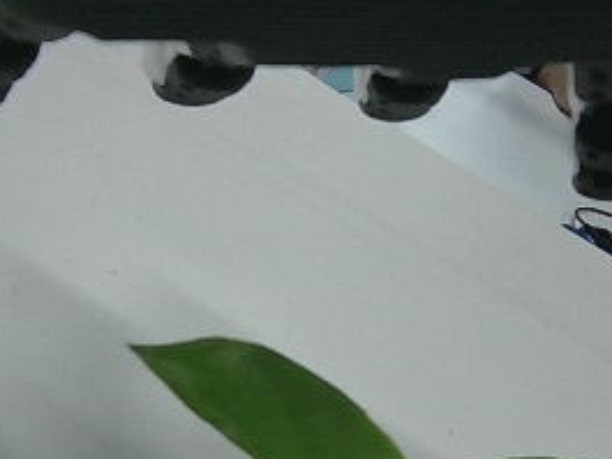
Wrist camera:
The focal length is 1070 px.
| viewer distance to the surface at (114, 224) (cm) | 38.3 |
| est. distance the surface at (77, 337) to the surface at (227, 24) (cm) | 23.5 |
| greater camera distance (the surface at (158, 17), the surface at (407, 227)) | surface at (407, 227) |
